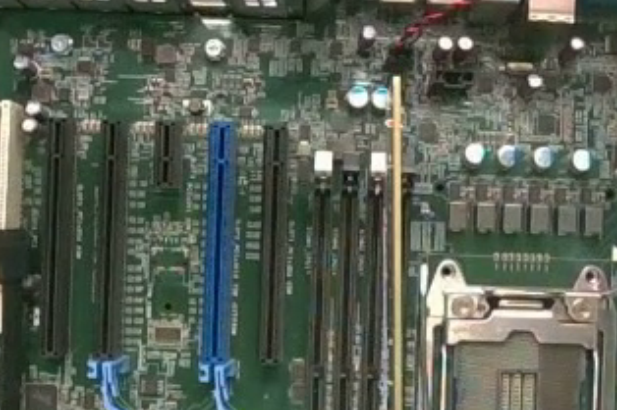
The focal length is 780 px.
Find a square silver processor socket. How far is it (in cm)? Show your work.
Location: (515, 393)
Opposite edges: (425, 391), (613, 399)
Apparent size = sqrt((613 - 425)^2 + (399 - 391)^2) = 188 px
Physical size ≈ 7.4 cm
Distance = focal length * physical size / apparent size = 780 * 7.4 / 188 = 30.7 cm
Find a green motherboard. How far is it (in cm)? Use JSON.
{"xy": [217, 59], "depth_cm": 29.8}
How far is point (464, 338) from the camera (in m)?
0.295
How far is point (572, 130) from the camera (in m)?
0.302
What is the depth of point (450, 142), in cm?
30.1
